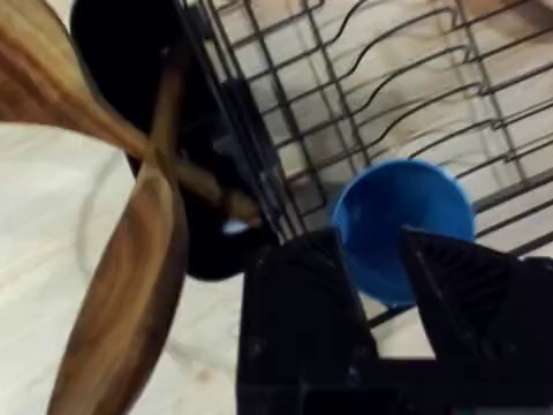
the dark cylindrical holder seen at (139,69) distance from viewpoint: 25.7 cm.
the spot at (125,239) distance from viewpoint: 16.6 cm.
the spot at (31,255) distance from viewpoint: 32.5 cm.
